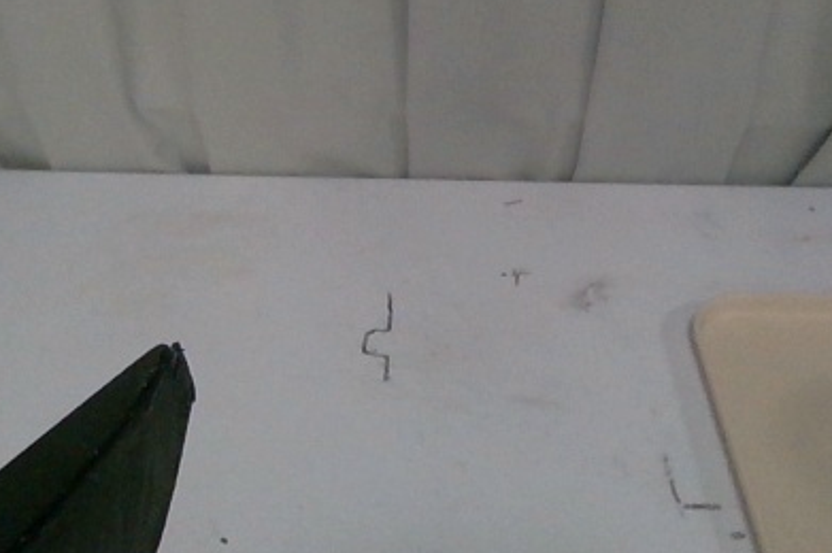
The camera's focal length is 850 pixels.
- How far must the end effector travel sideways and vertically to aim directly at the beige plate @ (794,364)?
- right by 18.2 centimetres, down by 24.8 centimetres
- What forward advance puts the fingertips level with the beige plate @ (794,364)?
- 26.6 centimetres
